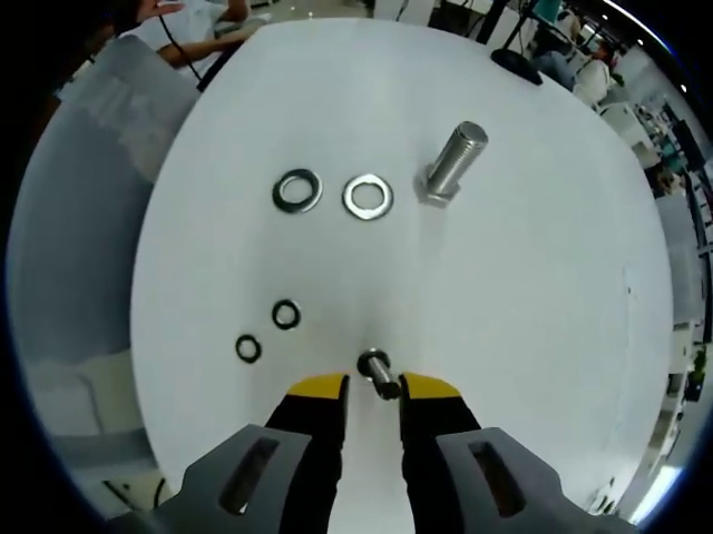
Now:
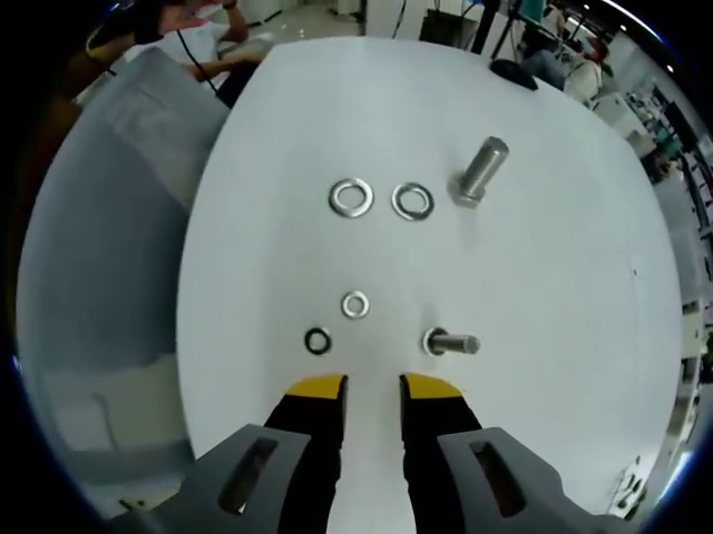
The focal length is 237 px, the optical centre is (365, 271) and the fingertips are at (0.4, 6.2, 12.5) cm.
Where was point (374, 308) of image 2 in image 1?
[308, 318]
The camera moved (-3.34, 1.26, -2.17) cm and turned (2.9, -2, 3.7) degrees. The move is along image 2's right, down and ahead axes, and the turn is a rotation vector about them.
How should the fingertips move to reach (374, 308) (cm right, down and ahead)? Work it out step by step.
Match in image 1: (308, 318)
Lens distortion: small
Without the rotation = (308, 318) rotated by (-2.9, 2, -3.7) degrees = (320, 334)
Parallax in x = 320 - 374 = -54 px
Pixels from centre = 320 - 365 = -45 px
Depth = (focal length · move right - pixels from centre · move ahead) / parallax = (237 · (-3.34) - (-45) · (-2.17)) / (-54) = (-791.58 - 97.65) / (-54) = -889.23 / (-54) = 16.5 cm
Right of the camera = (x - centre x) · depth / focal length = (374 - 365) · 16.5 / 237 = 0.6 cm
Down from the camera = (y - centre y) · depth / focal length = (308 - 271) · 16.5 / 237 = 2.6 cm
Offset = (right, down, depth) - fingertips = (0.6, 2.6, 16.5) - (0.4, 6.2, 12.5) = (0.2, -3.6, 4.0) cm
Would closing now pinch that exact spot? no
